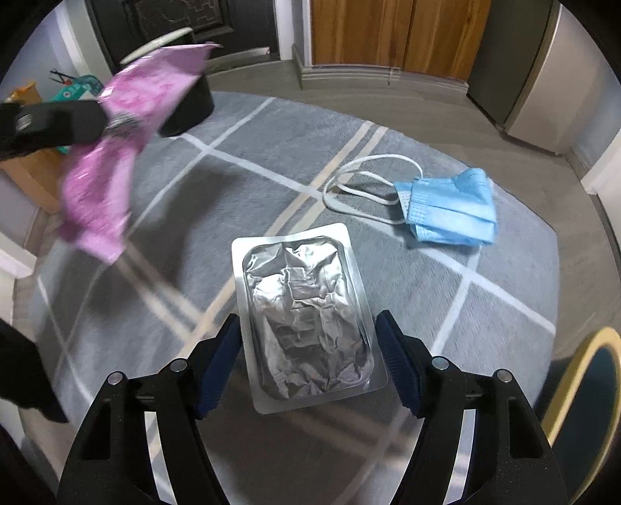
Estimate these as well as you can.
1. The foil tray @ (307, 315) — depth in cm? Leave out the unit.
11.4
2. Point (150, 359) — depth in cm? Leave out the unit.
12.3
3. The folded blue mask @ (450, 212) — depth in cm? Leave out the unit.
12.7
4. Point (365, 202) — depth in cm? Leave out the unit.
16.5
5. Point (155, 156) — depth in cm? Leave out the unit.
20.1
6. Point (366, 208) — depth in cm? Leave out the unit.
16.3
7. How far is the foil tray @ (307, 315) from point (365, 202) in cm? Leave out the unit.
9.4
